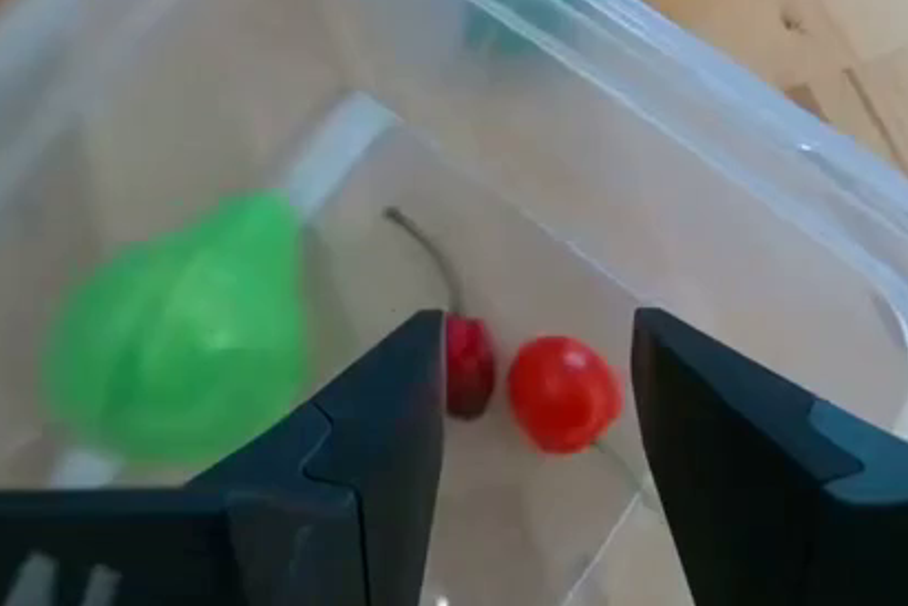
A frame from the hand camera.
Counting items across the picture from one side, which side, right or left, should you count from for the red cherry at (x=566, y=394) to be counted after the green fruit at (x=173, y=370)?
Left.
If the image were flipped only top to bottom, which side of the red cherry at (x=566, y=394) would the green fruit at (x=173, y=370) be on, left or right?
Left.
